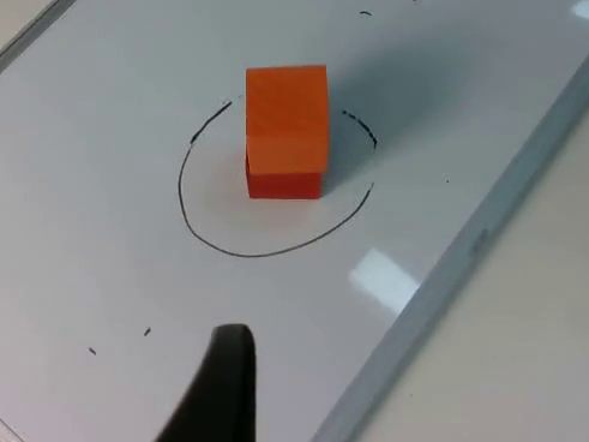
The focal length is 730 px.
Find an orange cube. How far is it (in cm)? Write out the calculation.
Location: (287, 99)
Opposite edges: (246, 132), (328, 132)
Size in pixels = 328 - 246 = 82 px
Physical size ≈ 4.9 cm
Distance = focal length × physical size / size in pixels = 730 × 4.9 / 82 = 43.6 cm
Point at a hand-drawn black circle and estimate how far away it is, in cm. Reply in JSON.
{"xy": [362, 124], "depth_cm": 53.5}
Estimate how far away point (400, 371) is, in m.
0.460
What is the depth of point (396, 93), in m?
0.546
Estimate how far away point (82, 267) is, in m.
0.508
